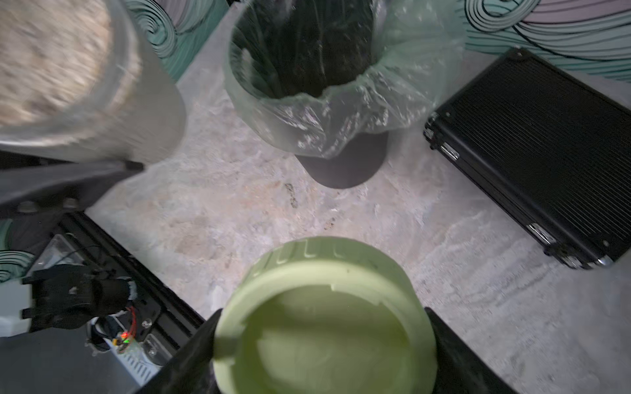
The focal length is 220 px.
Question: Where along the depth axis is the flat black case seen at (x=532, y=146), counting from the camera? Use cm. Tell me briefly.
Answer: 34.5 cm, roughly.

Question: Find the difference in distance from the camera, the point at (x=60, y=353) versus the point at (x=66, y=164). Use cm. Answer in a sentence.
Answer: That's about 32.5 cm.

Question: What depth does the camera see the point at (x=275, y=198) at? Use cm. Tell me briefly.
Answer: 46.4 cm.

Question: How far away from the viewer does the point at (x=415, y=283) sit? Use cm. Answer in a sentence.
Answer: The camera is 37.1 cm from the point at (x=415, y=283).

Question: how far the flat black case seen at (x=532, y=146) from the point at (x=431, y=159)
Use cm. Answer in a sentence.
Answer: It comes to 14.5 cm.

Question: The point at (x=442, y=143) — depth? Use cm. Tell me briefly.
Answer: Depth: 39.6 cm.

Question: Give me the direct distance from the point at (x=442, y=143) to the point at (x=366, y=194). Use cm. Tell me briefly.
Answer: Just about 15.7 cm.

